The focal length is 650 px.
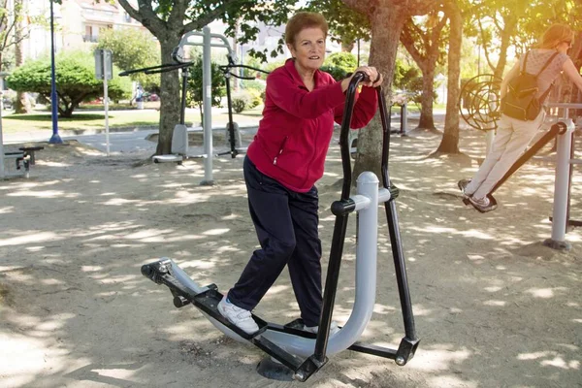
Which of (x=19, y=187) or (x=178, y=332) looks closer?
(x=178, y=332)

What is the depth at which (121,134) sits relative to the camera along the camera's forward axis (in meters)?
19.2

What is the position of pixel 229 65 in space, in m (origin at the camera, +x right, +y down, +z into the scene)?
(-0.85, -1.78, 9.07)

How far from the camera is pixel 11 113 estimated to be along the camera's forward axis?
1134 inches

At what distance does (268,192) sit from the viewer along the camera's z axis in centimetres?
291

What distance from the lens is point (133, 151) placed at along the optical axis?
14352 mm

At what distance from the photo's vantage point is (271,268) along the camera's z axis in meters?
2.90

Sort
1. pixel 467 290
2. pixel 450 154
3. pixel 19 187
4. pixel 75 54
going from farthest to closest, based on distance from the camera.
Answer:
pixel 75 54 → pixel 450 154 → pixel 19 187 → pixel 467 290

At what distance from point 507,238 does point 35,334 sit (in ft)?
13.3

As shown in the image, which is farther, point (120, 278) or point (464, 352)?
point (120, 278)

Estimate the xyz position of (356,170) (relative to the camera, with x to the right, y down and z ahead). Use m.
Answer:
(0.76, -0.27, 7.54)

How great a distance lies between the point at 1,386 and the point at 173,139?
661 centimetres

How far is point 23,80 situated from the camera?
23484 mm

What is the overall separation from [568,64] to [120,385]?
4671 mm

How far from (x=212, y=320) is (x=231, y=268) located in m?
1.57

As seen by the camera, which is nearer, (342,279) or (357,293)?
(357,293)

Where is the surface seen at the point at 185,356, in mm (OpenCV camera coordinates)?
(-515, 796, 3201)

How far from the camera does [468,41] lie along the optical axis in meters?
43.6

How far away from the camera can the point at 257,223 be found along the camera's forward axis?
3.01 m

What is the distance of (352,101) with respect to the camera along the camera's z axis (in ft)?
8.08

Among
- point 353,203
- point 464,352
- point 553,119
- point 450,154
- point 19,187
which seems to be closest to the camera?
point 353,203

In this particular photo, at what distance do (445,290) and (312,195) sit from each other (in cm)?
170

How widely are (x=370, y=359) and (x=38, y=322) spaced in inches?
72.5
